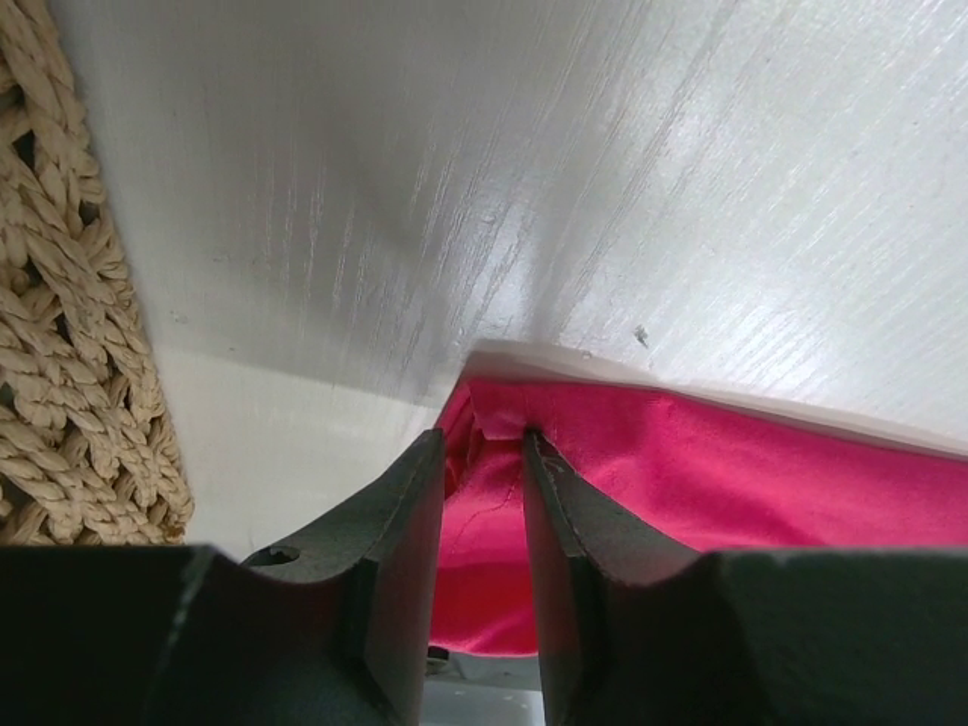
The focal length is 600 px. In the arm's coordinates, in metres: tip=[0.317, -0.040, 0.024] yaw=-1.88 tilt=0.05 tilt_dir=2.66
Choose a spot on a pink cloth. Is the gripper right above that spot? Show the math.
Pink cloth: at (717, 477)
Where the gripper would land: (481, 435)
Gap right in the picture ≈ 0.066 m
Gap up in the picture ≈ -0.019 m
Picture right, in the arm's axes = (cos(yaw), sin(yaw)) = (cos(-1.88), sin(-1.88)) = (-0.304, -0.953)
Picture up, in the arm's axes = (-sin(yaw), cos(yaw)) = (0.953, -0.304)
Move = gap right * picture right + gap up * picture up = 0.066 * (-0.304, -0.953) + (-0.019) * (0.953, -0.304) = (-0.038, -0.057) m
Target = tip + move = (0.317, -0.040) + (-0.038, -0.057) = (0.279, -0.097) m
Length of the move = sqrt((-0.038)^2 + (-0.057)^2) = 0.069 m
Lined up (within 0.02 m)? 0.069 >= 0.02, so no
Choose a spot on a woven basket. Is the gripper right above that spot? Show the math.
Woven basket: at (88, 452)
Where the gripper would land: (481, 435)
Gap right in the picture ≈ -0.081 m
Gap up in the picture ≈ 0.021 m, after correcting for the viewing angle (in raw pixels, the point is below the landing spot)
Picture right, in the arm's axes = (cos(yaw), sin(yaw)) = (cos(-1.88), sin(-1.88)) = (-0.304, -0.953)
Picture up, in the arm's axes = (-sin(yaw), cos(yaw)) = (0.953, -0.304)
Move = gap right * picture right + gap up * picture up = -0.081 * (-0.304, -0.953) + 0.021 * (0.953, -0.304) = (0.045, 0.071) m
Target = tip + move = (0.317, -0.040) + (0.045, 0.071) = (0.362, 0.031) m
Length of the move = sqrt(0.045^2 + 0.071^2) = 0.084 m
Lined up (within 0.02 m)? 0.084 >= 0.02, so no
